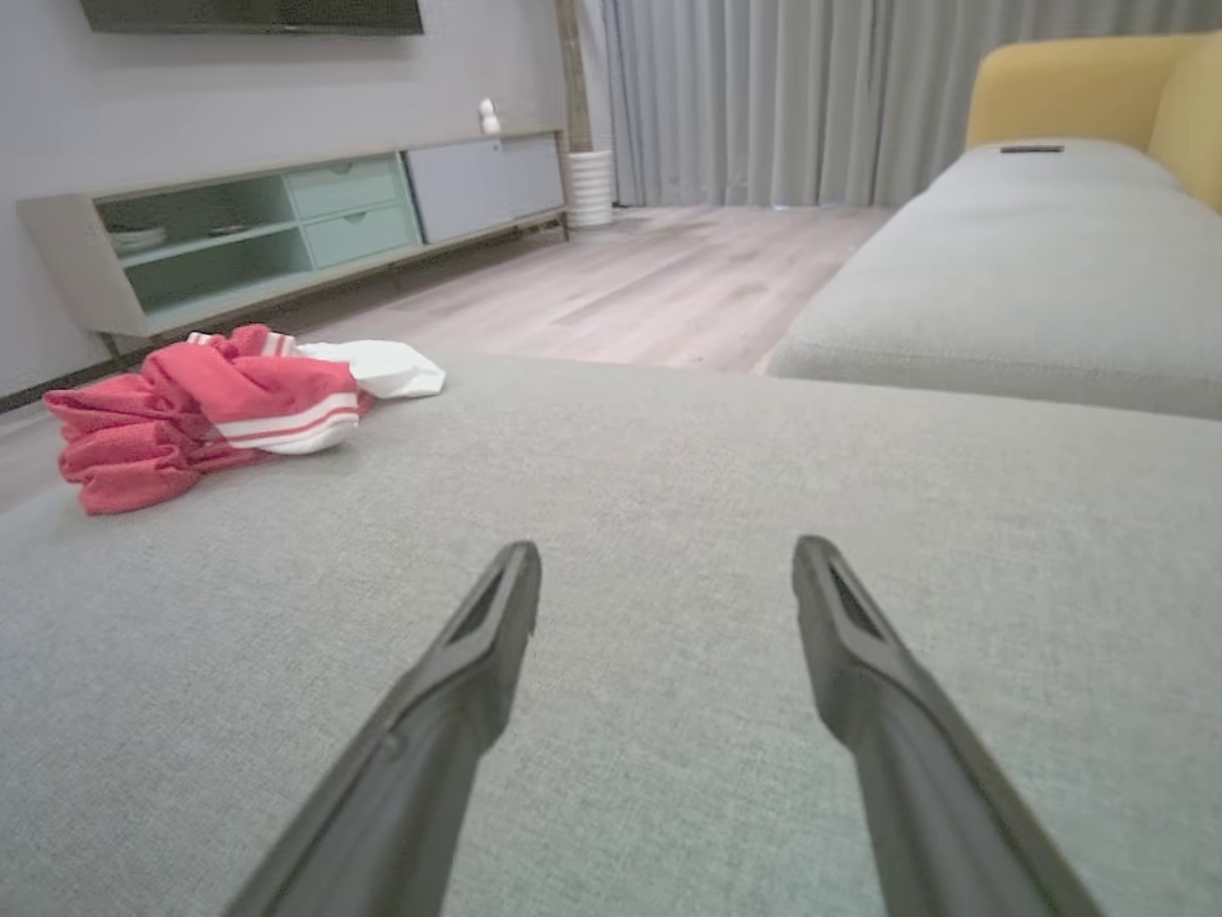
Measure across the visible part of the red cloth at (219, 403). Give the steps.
Physical span: about 16.4 cm
Endpoints: (59, 461), (332, 363)
Span in the image = sqrt((332 - 59)^2 + (461 - 363)^2) = 290 px
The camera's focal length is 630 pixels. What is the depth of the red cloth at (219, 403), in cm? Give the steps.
Depth = focal length * physical span / span in the image = 630 * 16.4 / 290 = 35.6 cm
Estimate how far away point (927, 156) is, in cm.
323.7
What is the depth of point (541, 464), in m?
0.344
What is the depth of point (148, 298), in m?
1.763
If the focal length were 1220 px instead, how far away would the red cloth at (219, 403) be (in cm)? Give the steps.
Depth = focal length * physical span / span in the image = 1220 * 16.4 / 290 = 69.0 cm
